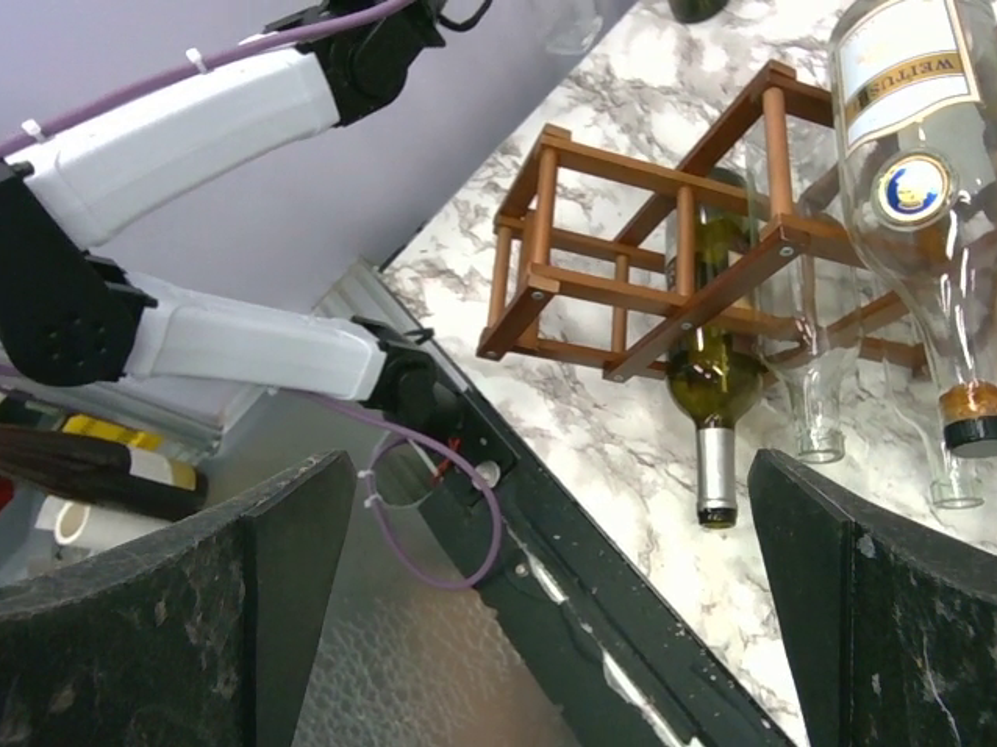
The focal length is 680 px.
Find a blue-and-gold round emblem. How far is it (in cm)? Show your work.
Position in the image: (911, 183)
Edge pixels: (890, 166), (938, 213)
Apparent size = √((938 − 890)² + (213 − 166)²) = 67 px
True size ≈ 3.2 cm
Depth = focal length × true size ÷ apparent size = 680 × 3.2 ÷ 67 = 32.5 cm
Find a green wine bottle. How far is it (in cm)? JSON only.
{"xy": [713, 368], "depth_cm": 50.3}
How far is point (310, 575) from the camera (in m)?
0.12
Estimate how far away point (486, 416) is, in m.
0.70
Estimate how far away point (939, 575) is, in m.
0.08
